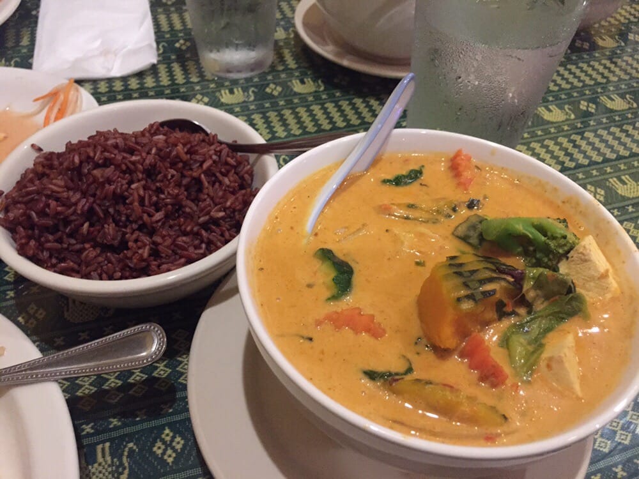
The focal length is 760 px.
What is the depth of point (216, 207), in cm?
42.0
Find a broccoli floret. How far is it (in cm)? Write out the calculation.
Position in the image: (531, 238)
Edge pixels: (481, 227), (573, 247)
Span in the image = sqrt((573 - 481)^2 + (247 - 227)^2) = 94 px
True span: about 4.2 cm
Depth = focal length * true span / span in the image = 760 * 4.2 / 94 = 34.0 cm
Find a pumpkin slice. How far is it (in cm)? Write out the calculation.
Position in the image: (447, 403)
Edge pixels: (387, 382), (506, 422)
Span in the image = sqrt((506 - 387)^2 + (422 - 382)^2) = 126 px
True span: about 4.8 cm
Depth = focal length * true span / span in the image = 760 * 4.8 / 126 = 29.0 cm
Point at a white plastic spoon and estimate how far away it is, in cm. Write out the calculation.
Position in the image: (366, 145)
Edge pixels: (306, 232), (413, 74)
Span in the image = sqrt((413 - 306)^2 + (232 - 74)^2) = 191 px
True span: about 9.6 cm
Depth = focal length * true span / span in the image = 760 * 9.6 / 191 = 38.2 cm
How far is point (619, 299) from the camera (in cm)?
32.7
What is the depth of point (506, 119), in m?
0.474
